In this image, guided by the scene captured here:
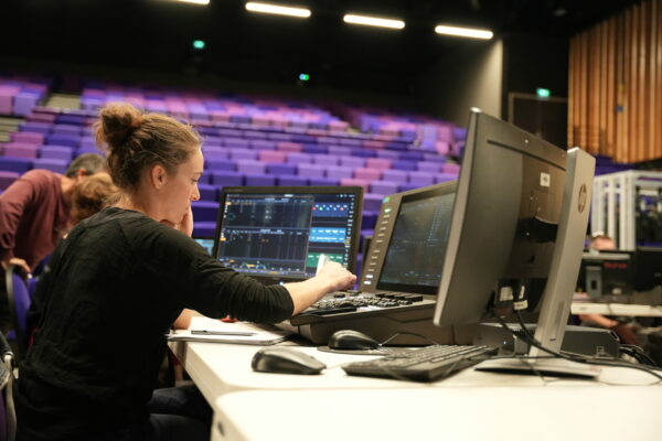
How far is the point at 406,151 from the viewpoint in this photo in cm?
884

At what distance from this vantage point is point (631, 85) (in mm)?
8102

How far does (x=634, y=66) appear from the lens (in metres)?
8.05

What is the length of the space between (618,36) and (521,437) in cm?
905

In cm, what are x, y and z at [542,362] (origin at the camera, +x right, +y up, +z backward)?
(35, -23, -100)

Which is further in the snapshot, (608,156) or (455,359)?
(608,156)

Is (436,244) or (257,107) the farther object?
(257,107)

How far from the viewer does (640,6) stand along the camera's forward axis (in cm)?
800

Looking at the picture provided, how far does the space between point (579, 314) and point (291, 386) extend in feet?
10.1

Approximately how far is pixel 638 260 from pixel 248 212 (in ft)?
8.68

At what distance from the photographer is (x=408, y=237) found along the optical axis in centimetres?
156

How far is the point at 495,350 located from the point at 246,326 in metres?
0.64

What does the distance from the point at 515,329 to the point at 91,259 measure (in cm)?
79

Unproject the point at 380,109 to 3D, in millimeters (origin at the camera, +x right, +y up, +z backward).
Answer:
(929, 2098, -11586)

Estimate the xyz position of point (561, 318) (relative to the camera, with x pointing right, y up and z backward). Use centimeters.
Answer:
(41, -18, -110)

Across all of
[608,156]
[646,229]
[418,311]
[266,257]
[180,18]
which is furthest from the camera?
[180,18]

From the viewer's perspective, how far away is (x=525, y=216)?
3.32 ft

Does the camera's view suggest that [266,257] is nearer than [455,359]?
No

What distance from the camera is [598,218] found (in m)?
6.17

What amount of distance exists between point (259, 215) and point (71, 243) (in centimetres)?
77

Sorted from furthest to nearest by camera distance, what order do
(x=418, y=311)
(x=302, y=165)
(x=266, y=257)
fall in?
(x=302, y=165), (x=266, y=257), (x=418, y=311)

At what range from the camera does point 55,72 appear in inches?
437

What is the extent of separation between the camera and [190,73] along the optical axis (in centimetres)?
1173
